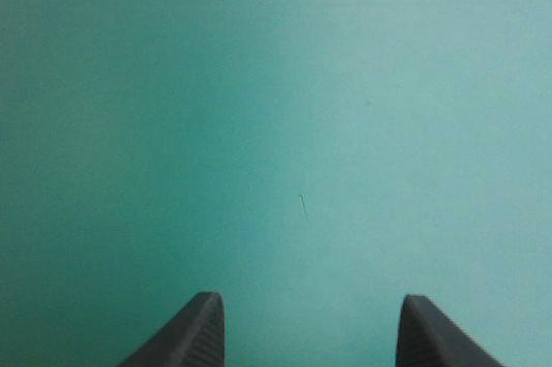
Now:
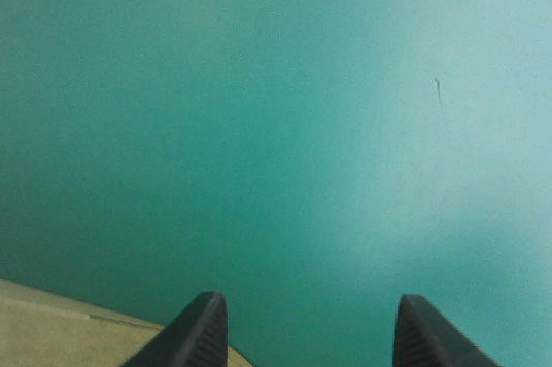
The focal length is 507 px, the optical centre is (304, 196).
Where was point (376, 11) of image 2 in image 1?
[255, 150]
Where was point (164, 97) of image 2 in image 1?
[89, 219]
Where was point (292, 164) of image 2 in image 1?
[200, 263]
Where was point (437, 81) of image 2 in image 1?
[301, 195]
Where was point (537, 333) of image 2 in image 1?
out of view
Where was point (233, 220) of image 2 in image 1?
[152, 313]
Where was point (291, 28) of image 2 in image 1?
[194, 163]
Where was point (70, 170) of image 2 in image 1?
out of view
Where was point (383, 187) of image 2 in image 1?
[271, 273]
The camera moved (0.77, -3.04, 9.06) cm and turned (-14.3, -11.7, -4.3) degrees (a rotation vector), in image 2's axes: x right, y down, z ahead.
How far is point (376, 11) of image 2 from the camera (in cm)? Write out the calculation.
Same point in image 1: (255, 150)
Lens distortion: small
Without the rotation = (255, 150) rotated by (14.3, 11.7, 4.3) degrees = (368, 16)
Parallax in x = 368 - 376 = -8 px, too small to triangulate
Depth ≈ 27.5 cm
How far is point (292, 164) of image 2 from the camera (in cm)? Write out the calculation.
Same point in image 1: (200, 263)
Lens distortion: small
Without the rotation = (200, 263) rotated by (14.3, 11.7, 4.3) degrees = (306, 131)
Parallax in y = 131 - 164 = -33 px
Pixels from centre = 131 - 196 = -65 px
Depth = (focal length · move down - pixels from centre · move ahead) / parallax = (507 · (-3.04) - (-65) · 9.06) / (-33) = (-1541.28 - (-588.9)) / (-33) = -952.38 / (-33) = 28.9 cm
